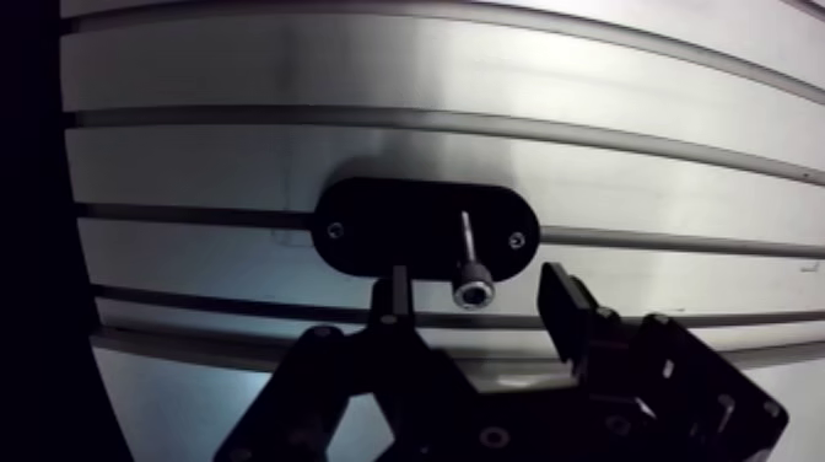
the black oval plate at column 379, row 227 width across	4.3 centimeters
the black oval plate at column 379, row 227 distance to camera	20.6 centimeters
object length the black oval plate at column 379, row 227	10.4 centimeters
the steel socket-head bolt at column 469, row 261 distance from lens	18.2 centimeters
